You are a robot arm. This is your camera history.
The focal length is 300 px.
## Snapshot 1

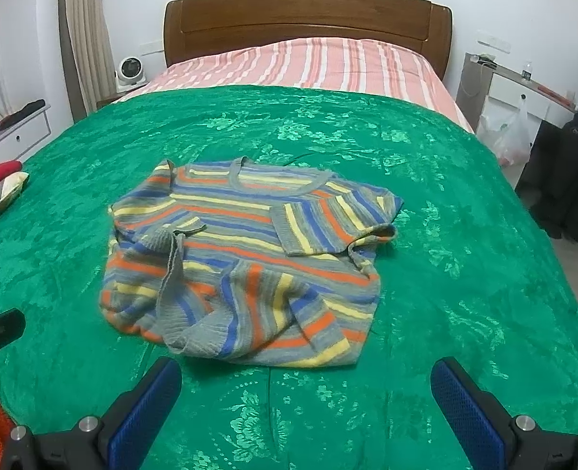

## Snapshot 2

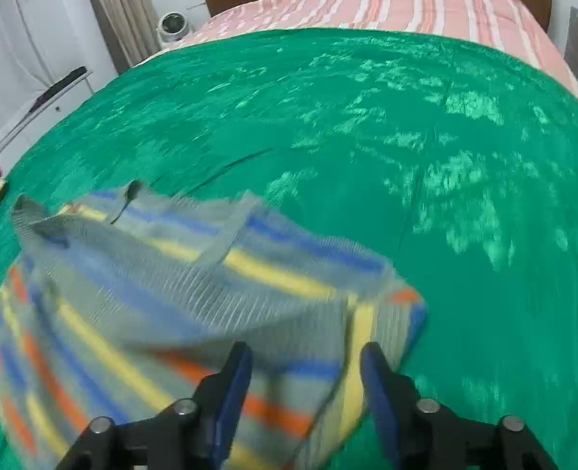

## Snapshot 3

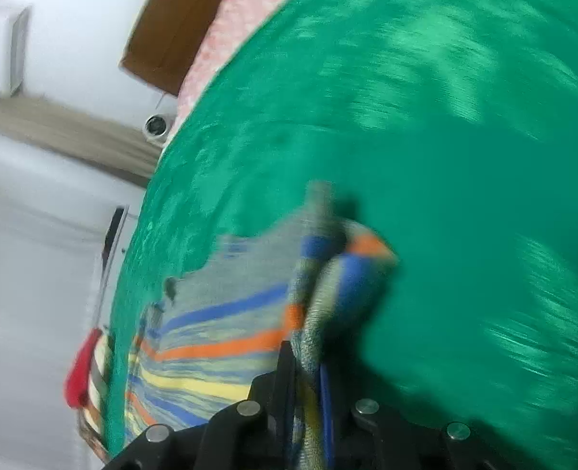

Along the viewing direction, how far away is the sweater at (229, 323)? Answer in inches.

7.2 in.

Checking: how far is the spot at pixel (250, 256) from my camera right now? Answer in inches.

7.6 in.

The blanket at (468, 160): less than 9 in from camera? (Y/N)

Y.

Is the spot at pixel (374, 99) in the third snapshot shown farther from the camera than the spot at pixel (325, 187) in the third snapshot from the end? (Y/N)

N.

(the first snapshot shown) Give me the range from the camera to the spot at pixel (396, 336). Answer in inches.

10.8 in.

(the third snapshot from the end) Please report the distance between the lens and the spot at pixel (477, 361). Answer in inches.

9.6 in.

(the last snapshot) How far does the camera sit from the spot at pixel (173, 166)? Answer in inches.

30.8 in.

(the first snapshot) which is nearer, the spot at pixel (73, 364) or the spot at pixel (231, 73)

The spot at pixel (73, 364).

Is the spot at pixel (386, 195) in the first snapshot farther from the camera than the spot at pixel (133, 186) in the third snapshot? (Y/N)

N.

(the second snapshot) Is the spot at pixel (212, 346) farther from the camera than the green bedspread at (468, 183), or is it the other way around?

The green bedspread at (468, 183).

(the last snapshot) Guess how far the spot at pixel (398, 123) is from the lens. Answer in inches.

5.1 in.

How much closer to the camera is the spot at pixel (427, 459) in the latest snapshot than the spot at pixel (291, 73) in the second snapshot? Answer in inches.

15.2 in.

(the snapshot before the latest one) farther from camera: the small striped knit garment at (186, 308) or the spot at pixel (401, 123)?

The spot at pixel (401, 123).

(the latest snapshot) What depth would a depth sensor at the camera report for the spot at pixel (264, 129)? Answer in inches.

11.2 in.

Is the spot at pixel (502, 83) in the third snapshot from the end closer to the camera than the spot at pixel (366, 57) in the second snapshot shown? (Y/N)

N.

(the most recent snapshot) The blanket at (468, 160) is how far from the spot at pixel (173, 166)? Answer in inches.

32.0 in.

